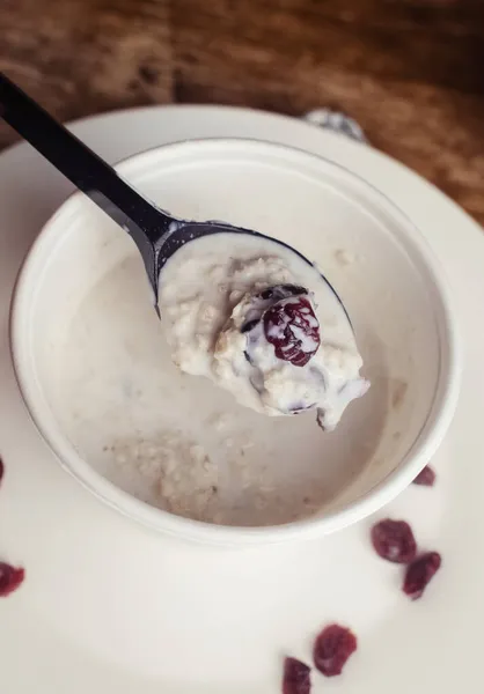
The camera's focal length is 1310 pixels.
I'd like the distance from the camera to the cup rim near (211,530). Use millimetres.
295 mm
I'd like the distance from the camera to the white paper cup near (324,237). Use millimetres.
365 mm
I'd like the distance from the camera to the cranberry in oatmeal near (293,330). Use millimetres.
300 mm
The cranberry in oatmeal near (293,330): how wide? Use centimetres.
1.3 cm
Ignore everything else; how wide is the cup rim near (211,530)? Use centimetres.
10.3 cm
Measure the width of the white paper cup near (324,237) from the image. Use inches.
4.6 in
